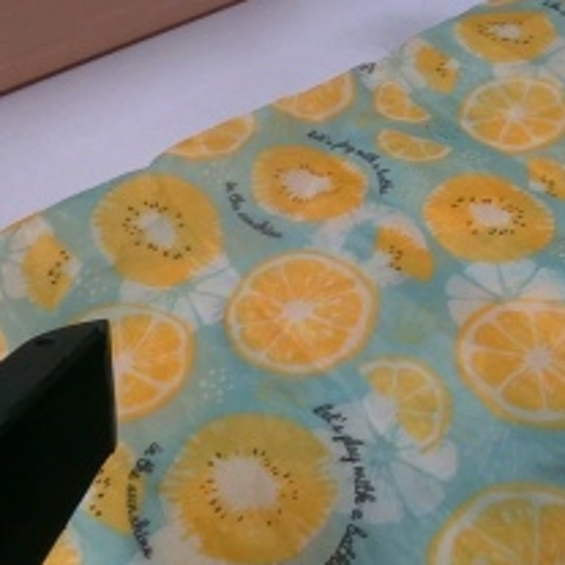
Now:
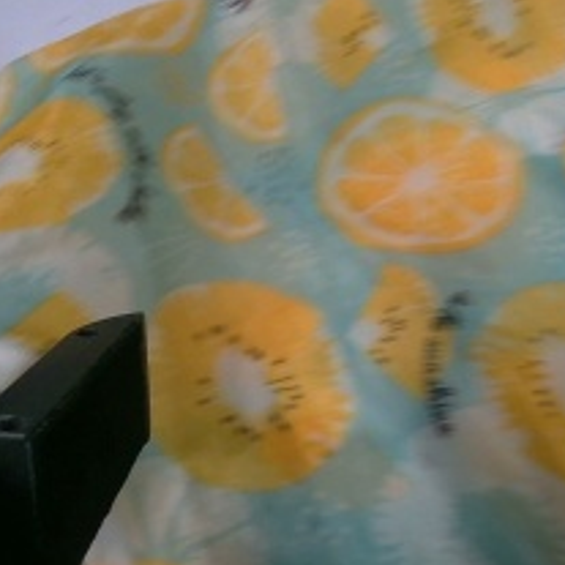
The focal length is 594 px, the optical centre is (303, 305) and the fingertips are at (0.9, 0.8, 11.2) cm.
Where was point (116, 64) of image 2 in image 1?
out of view
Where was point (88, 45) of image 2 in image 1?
out of view
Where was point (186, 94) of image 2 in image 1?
out of view
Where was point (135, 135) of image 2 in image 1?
out of view
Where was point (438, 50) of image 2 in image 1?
[120, 266]
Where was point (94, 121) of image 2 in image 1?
out of view
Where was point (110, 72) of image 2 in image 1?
out of view
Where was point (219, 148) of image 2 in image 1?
out of view
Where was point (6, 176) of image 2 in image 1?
out of view
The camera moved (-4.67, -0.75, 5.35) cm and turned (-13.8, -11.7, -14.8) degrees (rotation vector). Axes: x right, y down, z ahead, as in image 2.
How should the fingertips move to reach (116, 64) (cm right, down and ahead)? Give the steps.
Same point in image 1: out of view, so can't triangulate
Depth: about 15.3 cm
Right of the camera = (x - centre x) * depth / focal length = (116 - 303) * 15.3 / 594 = -4.8 cm
Down from the camera = (y - centre y) * depth / focal length = (64 - 305) * 15.3 / 594 = -6.2 cm
From the fingertips = (right, down, depth) - fingertips = (-4.8, -6.2, 15.3) - (0.9, 0.8, 11.2) = (-5.7, -7.0, 4.1) cm
If I closed now, would that point be between the fingertips? no
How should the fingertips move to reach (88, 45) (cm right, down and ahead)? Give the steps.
Same point in image 1: out of view, so can't triangulate
Depth: about 15.5 cm
Right of the camera = (x - centre x) * depth / focal length = (88 - 303) * 15.5 / 594 = -5.6 cm
Down from the camera = (y - centre y) * depth / focal length = (45 - 305) * 15.5 / 594 = -6.8 cm
From the fingertips = (right, down, depth) - fingertips = (-5.6, -6.8, 15.5) - (0.9, 0.8, 11.2) = (-6.5, -7.6, 4.3) cm
If I closed now, would that point be between the fingertips? no
